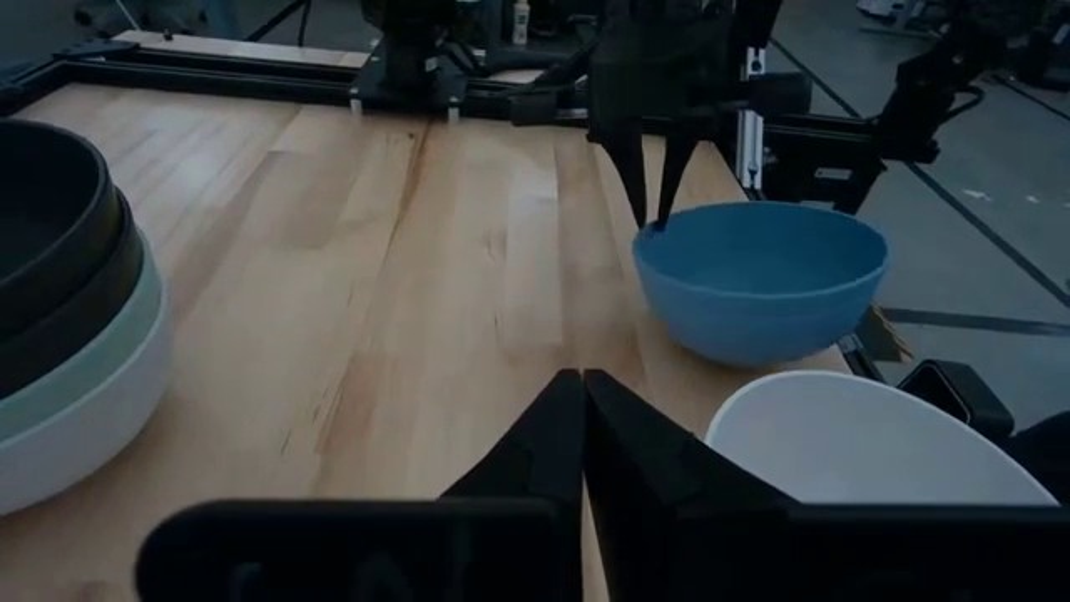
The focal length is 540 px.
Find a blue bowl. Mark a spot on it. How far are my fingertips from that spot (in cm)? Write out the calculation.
Where the fingertips would meet: at (589, 401), depth ≈ 11.0 cm
Blue bowl: at (759, 270), depth ≈ 39.6 cm
Forward = object depth - fingertip depth = 39.6 - 11.0 = 28.6 cm
Right of the fingertips ≈ 15.2 cm
Down from the fingertips ≈ -4.6 cm
Straight-line distance = sqrt(forward^2 + right^2 + down^2) = sqrt(28.6^2 + 15.2^2 + (-4.6)^2) = 32.7 cm
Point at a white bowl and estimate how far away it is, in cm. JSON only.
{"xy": [841, 440], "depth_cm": 26.7}
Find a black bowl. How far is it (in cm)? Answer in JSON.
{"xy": [57, 191], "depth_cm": 24.3}
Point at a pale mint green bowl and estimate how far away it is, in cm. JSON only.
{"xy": [61, 387], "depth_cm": 20.1}
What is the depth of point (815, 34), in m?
4.222
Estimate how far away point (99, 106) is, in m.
0.553
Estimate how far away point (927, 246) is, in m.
2.294
